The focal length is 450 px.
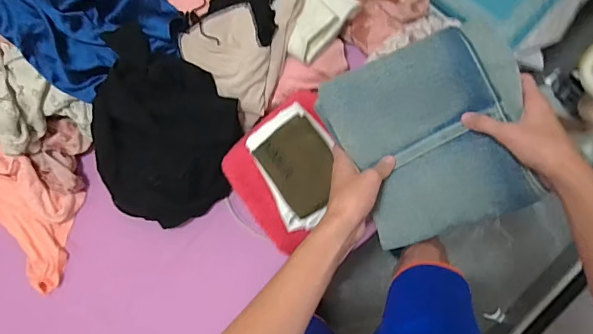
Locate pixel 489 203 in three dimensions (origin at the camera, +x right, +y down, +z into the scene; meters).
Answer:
(0.214, 0.040, 0.498)

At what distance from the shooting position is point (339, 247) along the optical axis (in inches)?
17.41

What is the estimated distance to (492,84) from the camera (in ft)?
1.596

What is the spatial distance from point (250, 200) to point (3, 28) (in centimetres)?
50.4

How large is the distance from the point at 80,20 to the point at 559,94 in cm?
122.5

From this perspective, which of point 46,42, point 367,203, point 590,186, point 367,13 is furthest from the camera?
point 367,13

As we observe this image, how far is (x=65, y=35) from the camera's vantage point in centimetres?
75.9

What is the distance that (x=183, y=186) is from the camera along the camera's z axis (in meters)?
0.863

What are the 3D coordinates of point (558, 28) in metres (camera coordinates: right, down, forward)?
(0.476, -0.251, 0.816)

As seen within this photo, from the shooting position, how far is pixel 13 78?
2.624ft

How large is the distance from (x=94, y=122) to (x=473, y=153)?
25.57 inches

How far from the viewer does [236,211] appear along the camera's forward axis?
904mm

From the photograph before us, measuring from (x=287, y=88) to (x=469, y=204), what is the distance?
44.1 centimetres

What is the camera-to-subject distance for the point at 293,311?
0.407 m

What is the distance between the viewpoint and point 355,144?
0.526m

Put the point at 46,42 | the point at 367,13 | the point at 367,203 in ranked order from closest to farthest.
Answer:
1. the point at 367,203
2. the point at 46,42
3. the point at 367,13

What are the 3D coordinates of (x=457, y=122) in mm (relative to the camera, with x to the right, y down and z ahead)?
(184, -51, 512)

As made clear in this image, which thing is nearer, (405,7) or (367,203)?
(367,203)

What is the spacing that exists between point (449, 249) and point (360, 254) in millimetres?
259

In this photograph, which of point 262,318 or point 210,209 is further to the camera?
point 210,209

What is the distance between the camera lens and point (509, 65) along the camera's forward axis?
48.3cm

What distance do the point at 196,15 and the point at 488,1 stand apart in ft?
1.794
